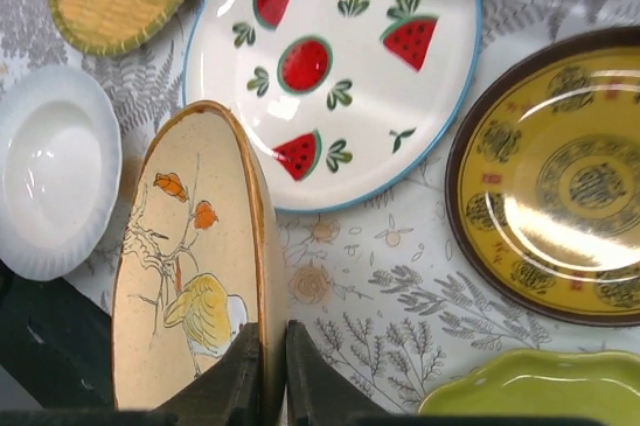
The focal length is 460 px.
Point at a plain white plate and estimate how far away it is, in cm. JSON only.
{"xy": [50, 156], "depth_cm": 42.2}
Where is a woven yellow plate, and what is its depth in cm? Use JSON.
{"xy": [105, 22], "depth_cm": 39.1}
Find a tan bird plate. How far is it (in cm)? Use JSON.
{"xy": [201, 262], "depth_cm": 22.5}
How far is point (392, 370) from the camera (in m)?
0.291
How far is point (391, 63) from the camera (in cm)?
28.7
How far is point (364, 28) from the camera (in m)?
0.295
